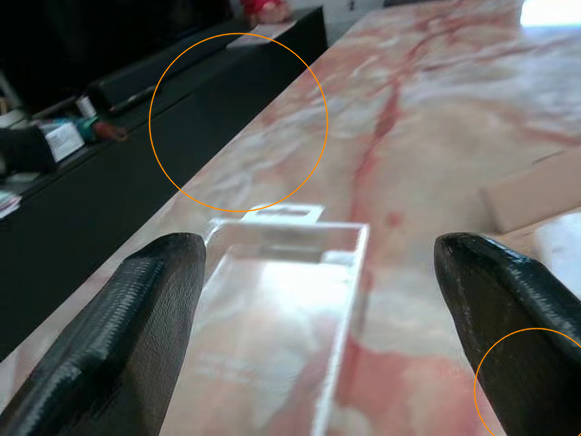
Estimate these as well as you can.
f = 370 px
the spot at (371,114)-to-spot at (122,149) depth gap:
56 cm
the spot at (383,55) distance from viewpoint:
48 cm
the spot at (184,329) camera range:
8 cm
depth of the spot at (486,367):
8 cm
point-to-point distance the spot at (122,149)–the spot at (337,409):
91 cm
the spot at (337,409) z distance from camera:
14 cm
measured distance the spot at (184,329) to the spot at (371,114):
30 cm
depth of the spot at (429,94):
35 cm
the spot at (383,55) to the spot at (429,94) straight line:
15 cm
